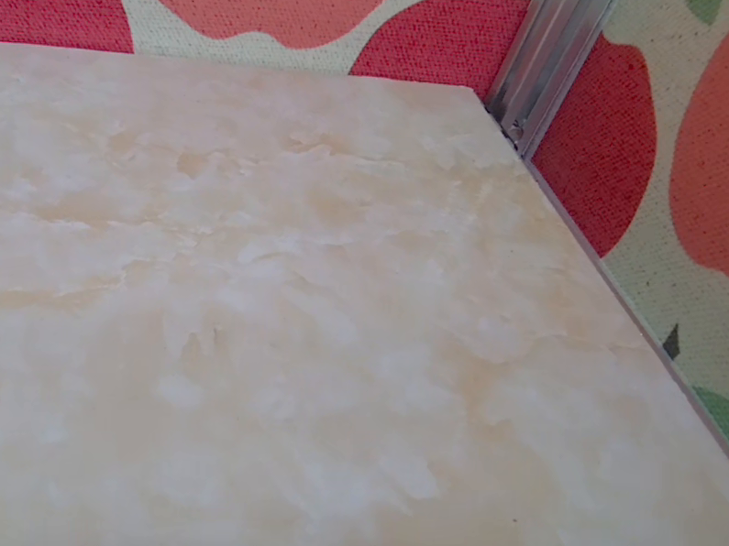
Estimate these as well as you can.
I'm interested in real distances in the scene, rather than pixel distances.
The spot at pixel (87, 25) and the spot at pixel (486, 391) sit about 12.8 in from each other.
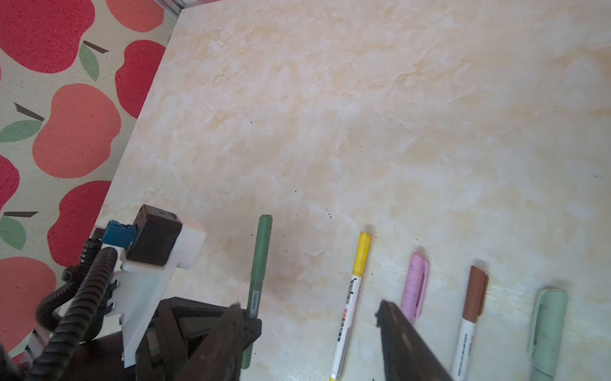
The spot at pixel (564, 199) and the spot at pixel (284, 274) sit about 11.2 in from each other.
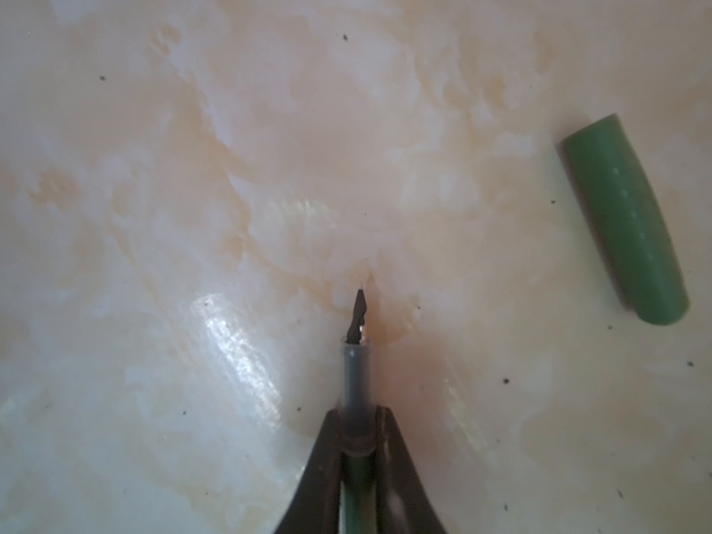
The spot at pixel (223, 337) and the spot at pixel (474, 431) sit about 3.4 in from each other.
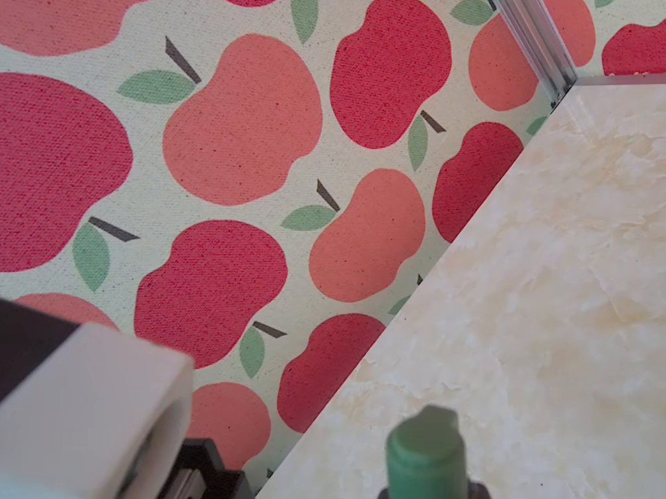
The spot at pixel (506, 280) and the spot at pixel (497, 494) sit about 8.1 in from each other.
